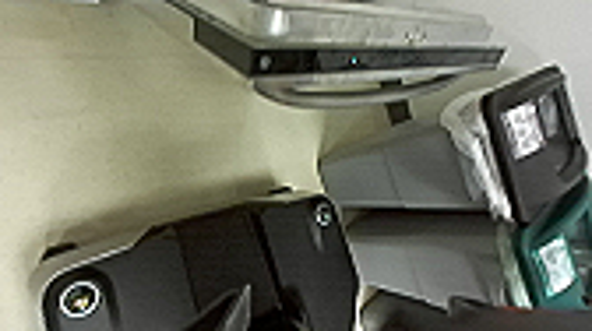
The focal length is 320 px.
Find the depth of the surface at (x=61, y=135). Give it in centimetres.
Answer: 80
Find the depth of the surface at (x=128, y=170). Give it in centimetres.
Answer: 87
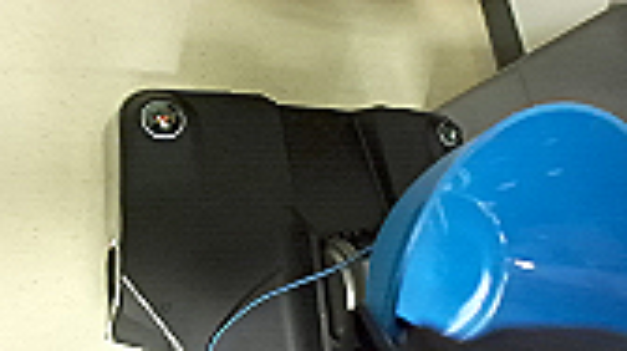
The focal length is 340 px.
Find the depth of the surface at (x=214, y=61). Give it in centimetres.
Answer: 85
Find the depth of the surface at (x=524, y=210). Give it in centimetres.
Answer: 19
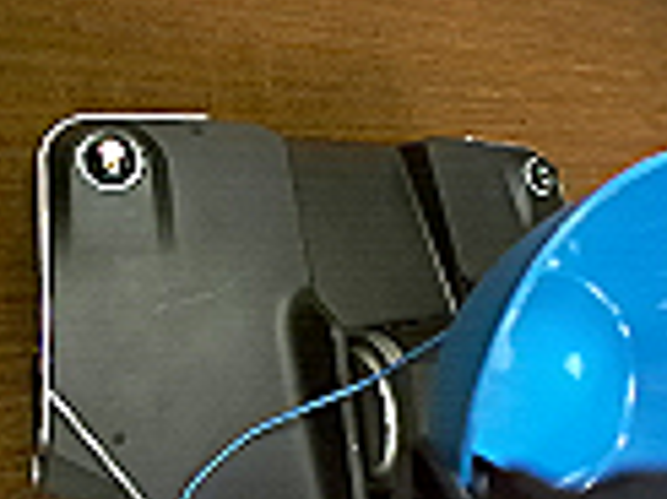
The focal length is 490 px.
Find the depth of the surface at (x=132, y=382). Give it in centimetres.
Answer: 41
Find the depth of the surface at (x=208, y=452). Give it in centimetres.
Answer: 41
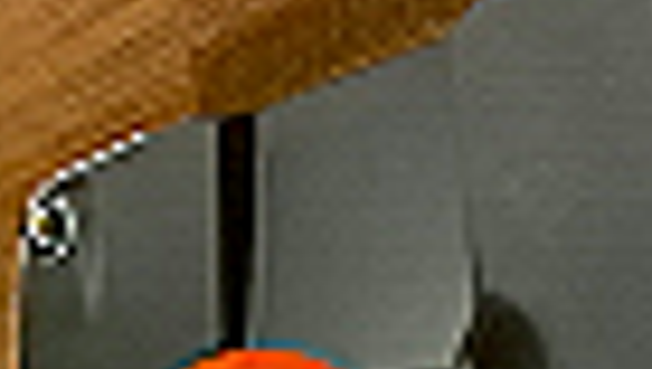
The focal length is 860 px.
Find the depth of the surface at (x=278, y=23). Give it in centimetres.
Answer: 94
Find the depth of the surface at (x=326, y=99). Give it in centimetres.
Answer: 66
